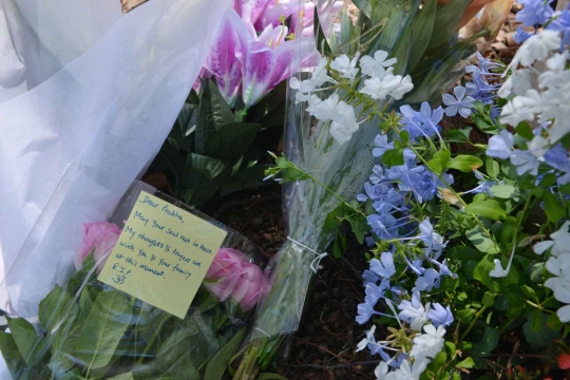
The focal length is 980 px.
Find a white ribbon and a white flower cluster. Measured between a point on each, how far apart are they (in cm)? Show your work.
White ribbon: at (317, 259), depth ~ 83.3 cm
White flower cluster: at (350, 73), depth ~ 70.6 cm
Difference in the image plane ~ 14.4 cm
Depth difference = 83.3 - 70.6 = 12.7 cm
Total distance = sqrt(difference in the image plane**2 + depth difference**2) = sqrt(14.4**2 + 12.7**2) = 19.2 cm
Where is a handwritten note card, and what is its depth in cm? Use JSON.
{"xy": [163, 254], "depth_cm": 78.9}
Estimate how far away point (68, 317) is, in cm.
78.9
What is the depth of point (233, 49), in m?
0.872
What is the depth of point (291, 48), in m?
0.851
